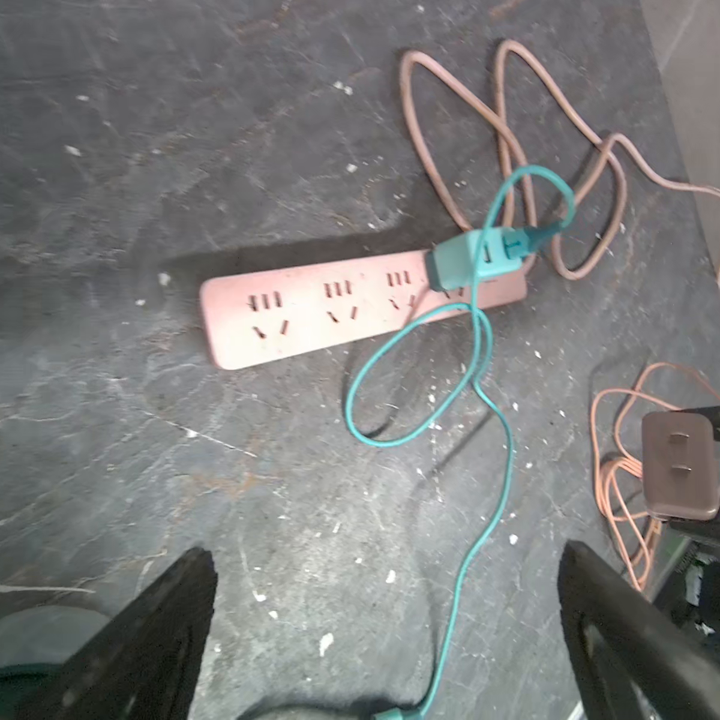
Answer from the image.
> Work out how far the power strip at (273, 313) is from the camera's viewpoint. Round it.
21 centimeters from the camera.
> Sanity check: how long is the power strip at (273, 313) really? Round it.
Approximately 13 centimeters.
